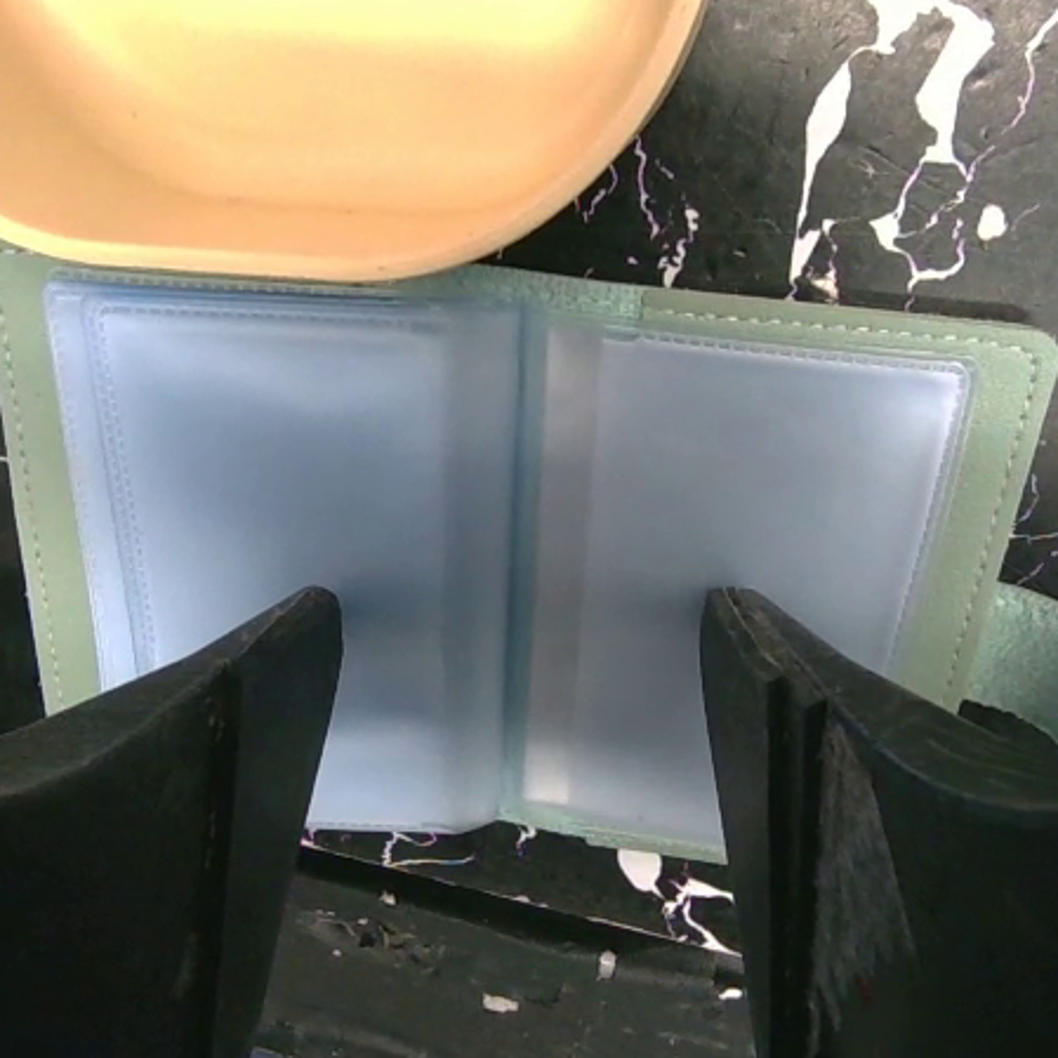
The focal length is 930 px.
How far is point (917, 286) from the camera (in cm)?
13.2
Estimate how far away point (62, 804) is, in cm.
6.5
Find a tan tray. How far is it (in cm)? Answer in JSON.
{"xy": [281, 102], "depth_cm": 12.9}
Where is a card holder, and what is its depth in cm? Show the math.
Location: (517, 463)
Endpoints: (20, 516), (990, 593)
Span in the image = sqrt((990 - 20)**2 + (593 - 516)**2) = 973 px
Physical span ~ 15.8 cm
Depth = focal length * physical span / span in the image = 930 * 15.8 / 973 = 15.1 cm
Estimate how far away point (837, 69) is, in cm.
12.3
